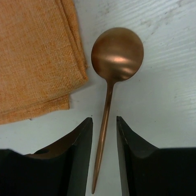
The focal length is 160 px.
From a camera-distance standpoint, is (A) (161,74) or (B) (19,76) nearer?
(A) (161,74)

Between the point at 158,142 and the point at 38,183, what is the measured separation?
6.09 inches

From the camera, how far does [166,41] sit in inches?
5.61

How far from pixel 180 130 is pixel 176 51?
0.080 metres

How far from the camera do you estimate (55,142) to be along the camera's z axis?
8.9 cm

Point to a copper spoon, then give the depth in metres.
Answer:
[117, 53], 0.143 metres

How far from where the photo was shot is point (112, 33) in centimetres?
14.7

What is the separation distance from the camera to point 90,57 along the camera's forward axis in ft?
0.521

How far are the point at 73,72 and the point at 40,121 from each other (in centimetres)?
8.7

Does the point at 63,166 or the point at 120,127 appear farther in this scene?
the point at 120,127

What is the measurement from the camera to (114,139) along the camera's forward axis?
7.36 inches

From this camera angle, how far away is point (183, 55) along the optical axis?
14.2cm

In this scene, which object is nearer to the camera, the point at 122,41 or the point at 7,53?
the point at 122,41

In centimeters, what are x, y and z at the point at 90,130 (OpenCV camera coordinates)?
(-0.6, 2.5, 12.7)

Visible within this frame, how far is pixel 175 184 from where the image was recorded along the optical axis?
1.09 inches

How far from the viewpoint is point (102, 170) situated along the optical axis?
0.674 feet

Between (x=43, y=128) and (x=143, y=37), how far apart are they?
6.23 inches

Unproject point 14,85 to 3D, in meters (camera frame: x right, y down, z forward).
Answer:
(-0.093, -0.014, 0.188)
